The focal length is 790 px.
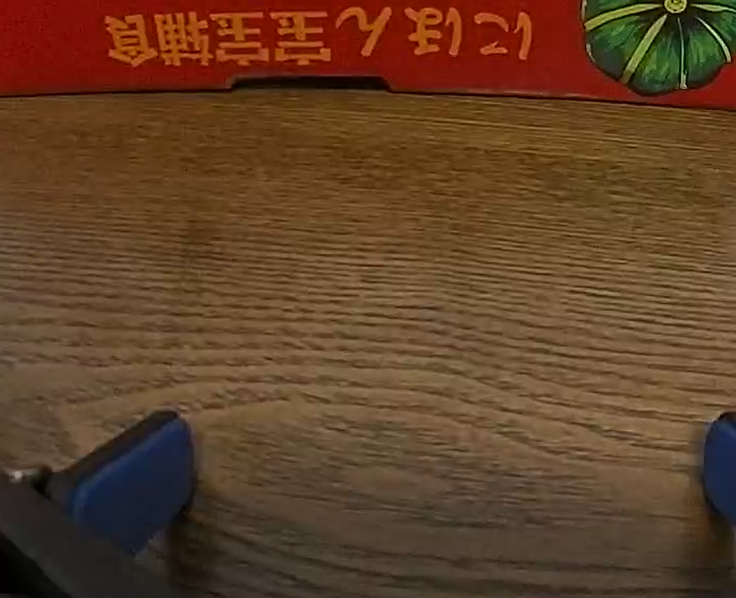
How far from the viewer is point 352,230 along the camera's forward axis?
0.699 ft

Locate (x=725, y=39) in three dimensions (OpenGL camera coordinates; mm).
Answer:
(118, 85, -230)

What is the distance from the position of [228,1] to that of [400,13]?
0.059 metres

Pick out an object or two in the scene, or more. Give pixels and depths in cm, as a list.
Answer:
- wooden table (450, 258): 20.2 cm

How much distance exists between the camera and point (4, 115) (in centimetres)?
28.2

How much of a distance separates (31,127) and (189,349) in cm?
14.3

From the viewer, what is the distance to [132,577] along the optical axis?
0.070 metres

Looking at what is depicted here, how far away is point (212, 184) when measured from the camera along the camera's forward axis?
23.4 centimetres

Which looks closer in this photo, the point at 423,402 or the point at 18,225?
the point at 423,402

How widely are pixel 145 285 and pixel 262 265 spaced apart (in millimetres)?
32

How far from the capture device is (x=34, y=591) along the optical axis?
0.074 metres

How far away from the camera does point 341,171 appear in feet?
0.770

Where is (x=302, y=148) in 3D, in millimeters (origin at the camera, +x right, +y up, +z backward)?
(-21, 47, -245)

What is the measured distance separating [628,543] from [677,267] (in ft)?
0.275

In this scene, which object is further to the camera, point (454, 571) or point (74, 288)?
point (74, 288)

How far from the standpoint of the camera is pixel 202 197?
229 mm

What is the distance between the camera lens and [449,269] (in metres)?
0.198

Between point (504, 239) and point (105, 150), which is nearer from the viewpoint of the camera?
point (504, 239)
